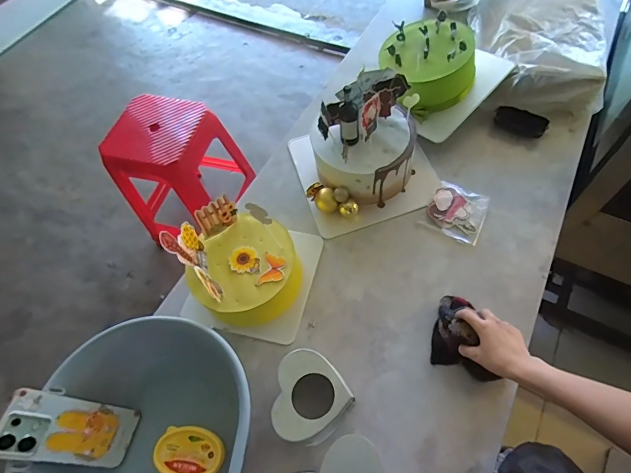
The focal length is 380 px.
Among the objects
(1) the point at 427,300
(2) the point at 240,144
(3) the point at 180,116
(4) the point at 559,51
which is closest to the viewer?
(1) the point at 427,300

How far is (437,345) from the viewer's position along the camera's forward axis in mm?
584

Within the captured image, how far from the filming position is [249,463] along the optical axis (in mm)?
557

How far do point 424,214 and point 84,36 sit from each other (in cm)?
245.7

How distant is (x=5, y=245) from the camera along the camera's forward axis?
164.1cm

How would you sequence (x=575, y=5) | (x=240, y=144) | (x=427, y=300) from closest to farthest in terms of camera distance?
1. (x=427, y=300)
2. (x=575, y=5)
3. (x=240, y=144)

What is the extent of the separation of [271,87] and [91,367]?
1620 millimetres

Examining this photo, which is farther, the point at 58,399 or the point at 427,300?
the point at 427,300

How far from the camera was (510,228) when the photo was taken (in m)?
0.684

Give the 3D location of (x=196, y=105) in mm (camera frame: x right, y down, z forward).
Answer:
(-364, -408, 1221)

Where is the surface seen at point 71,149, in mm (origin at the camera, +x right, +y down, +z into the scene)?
(-1128, -408, 1897)

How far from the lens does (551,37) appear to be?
78.1 centimetres

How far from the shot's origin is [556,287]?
113.1 cm

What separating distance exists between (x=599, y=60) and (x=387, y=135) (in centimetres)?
49.6

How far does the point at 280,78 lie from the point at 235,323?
158.3 centimetres

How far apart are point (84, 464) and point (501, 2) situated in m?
1.229

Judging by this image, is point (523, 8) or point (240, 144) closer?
point (523, 8)

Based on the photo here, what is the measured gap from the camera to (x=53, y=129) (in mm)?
2002

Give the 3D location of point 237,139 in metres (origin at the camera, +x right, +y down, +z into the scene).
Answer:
(-0.355, -0.450, 1.812)

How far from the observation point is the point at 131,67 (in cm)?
213.1

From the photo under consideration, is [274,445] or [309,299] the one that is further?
[309,299]

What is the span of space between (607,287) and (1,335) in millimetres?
2033

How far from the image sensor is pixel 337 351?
62.4cm
